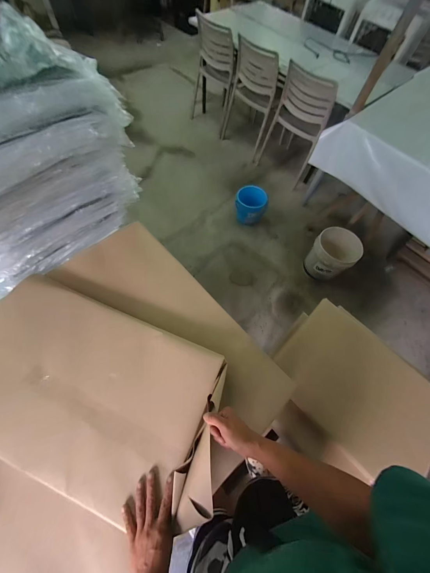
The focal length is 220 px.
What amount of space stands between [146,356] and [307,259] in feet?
4.62

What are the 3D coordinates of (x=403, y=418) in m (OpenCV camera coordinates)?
(0.598, 0.419, 0.704)

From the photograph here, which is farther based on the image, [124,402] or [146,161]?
[146,161]

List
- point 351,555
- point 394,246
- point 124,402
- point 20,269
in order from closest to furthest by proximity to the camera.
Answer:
point 351,555, point 124,402, point 20,269, point 394,246

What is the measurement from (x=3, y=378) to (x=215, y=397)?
514 mm

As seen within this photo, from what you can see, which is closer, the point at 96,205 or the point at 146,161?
the point at 96,205

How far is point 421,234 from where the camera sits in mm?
1449

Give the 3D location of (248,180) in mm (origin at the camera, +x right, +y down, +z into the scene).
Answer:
(330, -1051, 2192)

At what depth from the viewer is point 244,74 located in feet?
6.16

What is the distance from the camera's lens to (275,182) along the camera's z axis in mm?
2160

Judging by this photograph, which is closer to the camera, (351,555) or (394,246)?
(351,555)

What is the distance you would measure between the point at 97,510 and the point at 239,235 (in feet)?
5.47

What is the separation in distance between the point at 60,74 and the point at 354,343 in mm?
1131

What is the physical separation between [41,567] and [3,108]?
92.3 centimetres

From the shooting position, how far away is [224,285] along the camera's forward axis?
5.314 feet

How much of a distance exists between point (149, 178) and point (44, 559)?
229.8 centimetres

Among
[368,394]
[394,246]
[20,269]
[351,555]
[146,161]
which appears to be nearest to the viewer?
[351,555]

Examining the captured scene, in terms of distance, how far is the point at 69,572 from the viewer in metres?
0.44

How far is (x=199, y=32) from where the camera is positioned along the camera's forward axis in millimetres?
1915

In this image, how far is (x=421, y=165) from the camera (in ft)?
3.73

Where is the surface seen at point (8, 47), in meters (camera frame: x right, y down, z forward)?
(-0.502, -0.582, 0.539)

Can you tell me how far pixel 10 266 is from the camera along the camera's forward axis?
638 millimetres

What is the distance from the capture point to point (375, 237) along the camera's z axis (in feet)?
5.40
